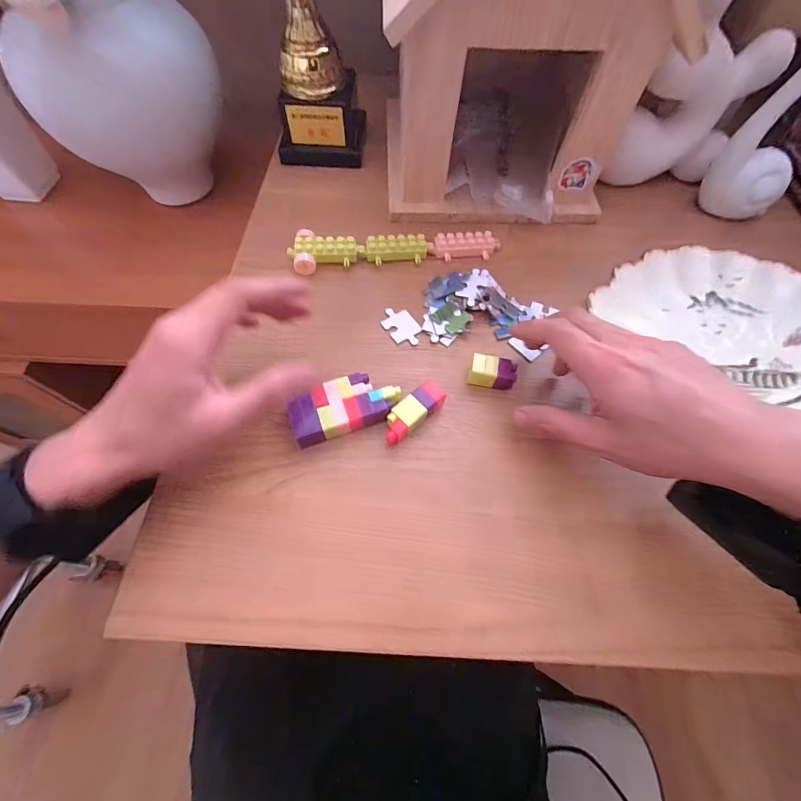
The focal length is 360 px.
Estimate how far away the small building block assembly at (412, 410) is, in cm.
28.3
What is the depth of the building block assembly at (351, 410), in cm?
27.7
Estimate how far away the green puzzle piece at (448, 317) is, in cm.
33.0
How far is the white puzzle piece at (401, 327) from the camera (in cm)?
32.9
